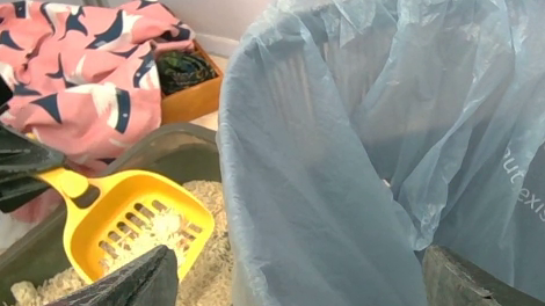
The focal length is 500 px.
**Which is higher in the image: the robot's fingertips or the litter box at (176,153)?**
In the image, the litter box at (176,153) appears higher than the robot's fingertips.

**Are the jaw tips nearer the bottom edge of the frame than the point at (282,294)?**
No.

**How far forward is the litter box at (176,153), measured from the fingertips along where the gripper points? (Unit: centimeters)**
Approximately 31.4 cm.

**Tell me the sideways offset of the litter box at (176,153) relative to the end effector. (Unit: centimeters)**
From here, 15.2 cm to the left.

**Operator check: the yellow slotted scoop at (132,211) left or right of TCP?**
Left, that's it.

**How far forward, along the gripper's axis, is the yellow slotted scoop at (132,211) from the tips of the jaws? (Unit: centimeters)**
18.3 cm more.

